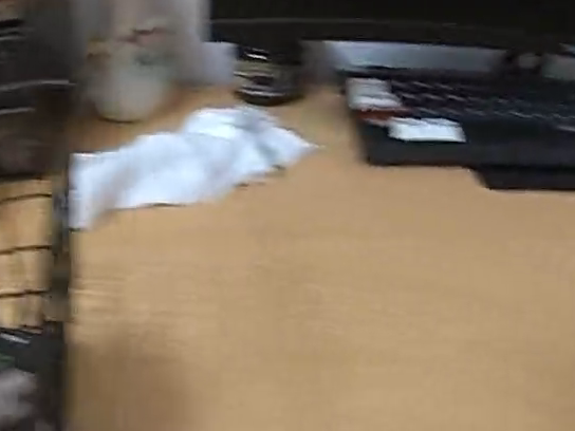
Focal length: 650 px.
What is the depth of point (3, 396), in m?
0.19
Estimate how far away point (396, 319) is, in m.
0.34
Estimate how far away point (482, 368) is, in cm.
31.8
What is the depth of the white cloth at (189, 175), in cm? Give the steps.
Actual size ≈ 4.8 cm
Endpoints: (174, 131), (199, 201)
Size in the image = √((199 − 174)² + (201 − 131)²) = 74 px
Depth = focal length × actual size / size in the image = 650 × 4.8 / 74 = 42.2 cm
